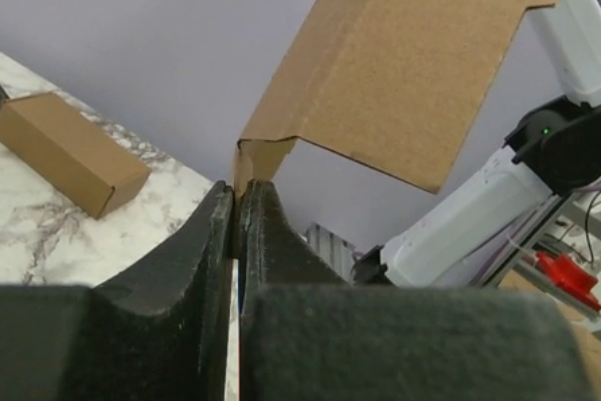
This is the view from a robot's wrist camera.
- physical length of the smaller brown box: 19.3 centimeters
